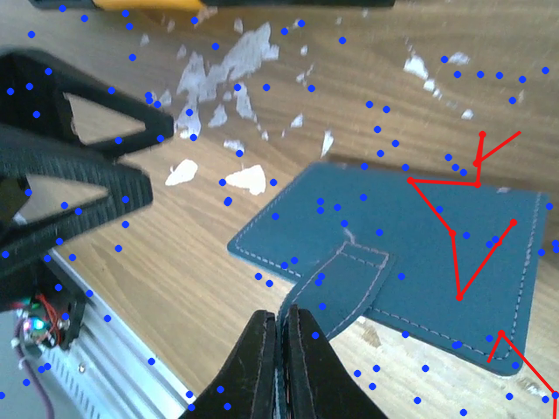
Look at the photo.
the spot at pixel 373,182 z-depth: 0.162 m.
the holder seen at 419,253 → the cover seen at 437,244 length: 0.008 m.
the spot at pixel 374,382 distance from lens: 0.183 m.
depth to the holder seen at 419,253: 0.122 m.
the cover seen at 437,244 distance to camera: 0.124 m.
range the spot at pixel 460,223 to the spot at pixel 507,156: 0.045 m.
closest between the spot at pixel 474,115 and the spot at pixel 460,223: The spot at pixel 460,223.
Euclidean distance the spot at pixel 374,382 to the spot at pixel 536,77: 0.165 m.
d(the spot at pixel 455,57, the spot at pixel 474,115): 0.030 m.
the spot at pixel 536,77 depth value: 0.142 m.
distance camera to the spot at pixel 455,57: 0.159 m.
